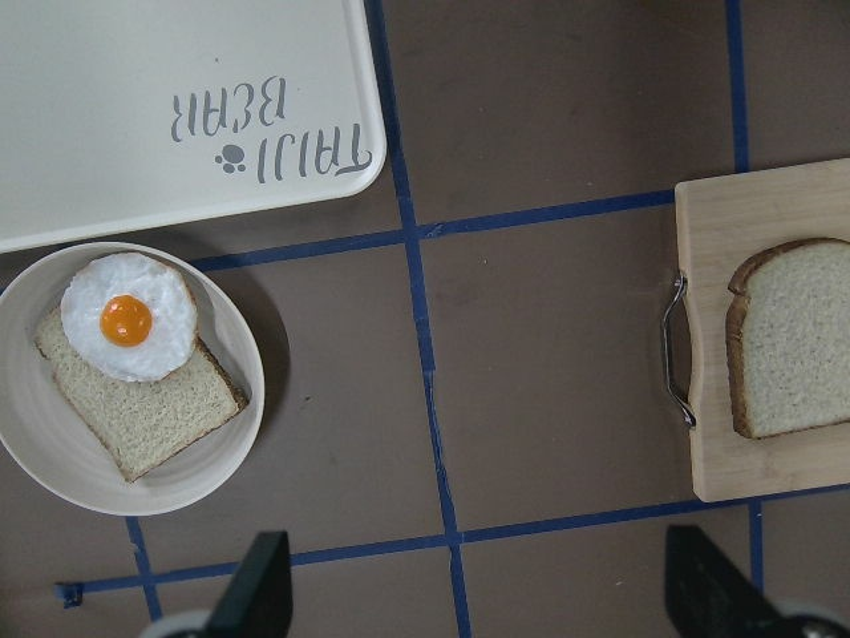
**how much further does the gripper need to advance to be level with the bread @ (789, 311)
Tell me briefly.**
About 27.2 cm.

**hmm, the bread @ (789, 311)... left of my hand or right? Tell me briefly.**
My answer: right.

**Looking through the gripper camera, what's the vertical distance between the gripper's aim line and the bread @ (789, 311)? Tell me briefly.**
Should be 3.3 cm up.

